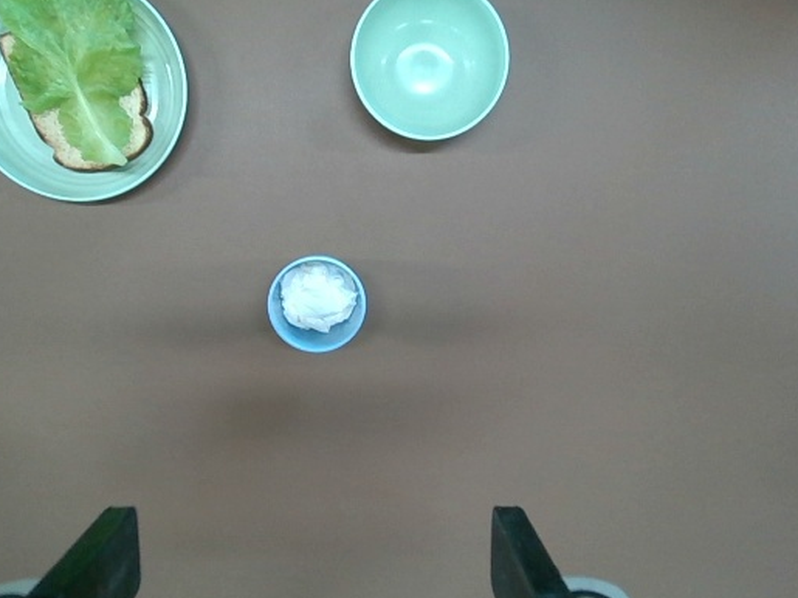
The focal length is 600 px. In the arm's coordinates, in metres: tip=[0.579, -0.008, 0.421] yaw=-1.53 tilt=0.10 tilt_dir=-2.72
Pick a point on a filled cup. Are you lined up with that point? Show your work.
Filled cup: pixel (316, 301)
Going straight down, the gripper lands at: (327, 291)
Offset right in the picture ≈ -0.009 m
Offset up in the picture ≈ -0.009 m
Picture right, in the arm's axes = (cos(yaw), sin(yaw)) = (cos(-1.53), sin(-1.53)) = (0.041, -0.999)
Picture up, in the arm's axes = (-sin(yaw), cos(yaw)) = (0.999, 0.041)
Move = offset right × picture right + offset up × picture up = -0.009 × (0.041, -0.999) + (-0.009) × (0.999, 0.041) = (-0.009, 0.009) m
Target = tip + move = (0.579, -0.008) + (-0.009, 0.009) = (0.570, 0.001) m
Distance to move = √((-0.009)² + 0.009²) = 0.013 m
Lined up (within 0.02 m)? 0.013 < 0.02, so yes
